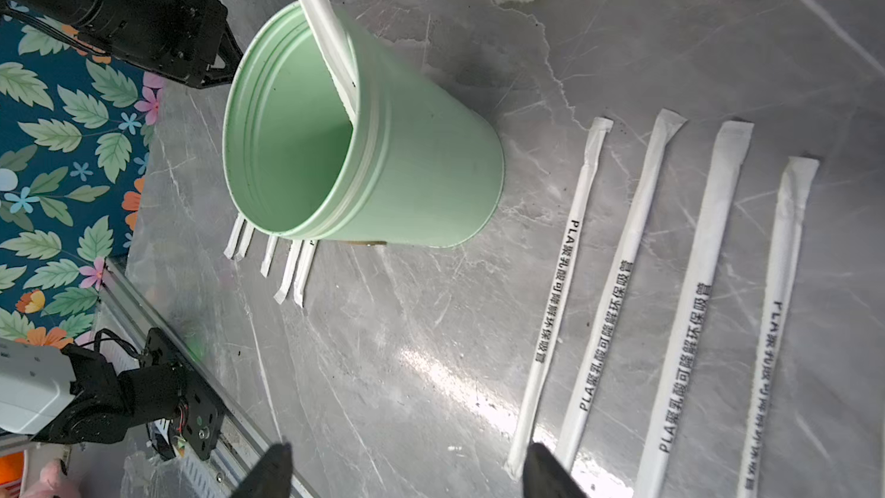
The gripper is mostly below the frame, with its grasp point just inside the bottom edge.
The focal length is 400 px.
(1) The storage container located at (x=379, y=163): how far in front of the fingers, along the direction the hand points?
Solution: Approx. 11.2 centimetres
